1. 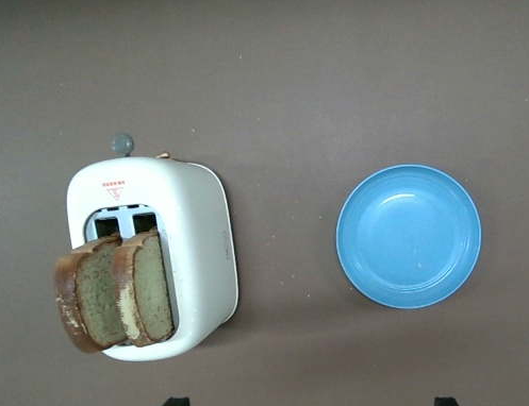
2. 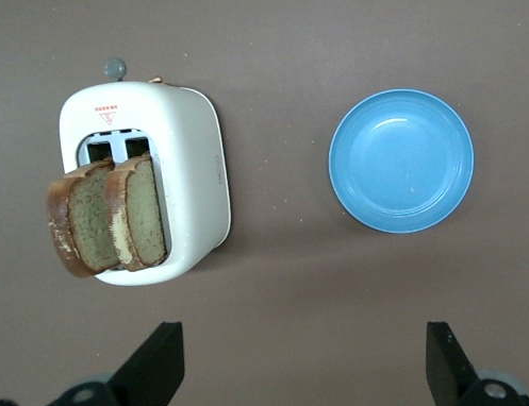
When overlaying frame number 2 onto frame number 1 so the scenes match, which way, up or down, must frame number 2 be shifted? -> down
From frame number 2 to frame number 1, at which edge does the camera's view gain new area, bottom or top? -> top
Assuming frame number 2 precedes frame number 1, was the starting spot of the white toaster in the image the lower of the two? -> no
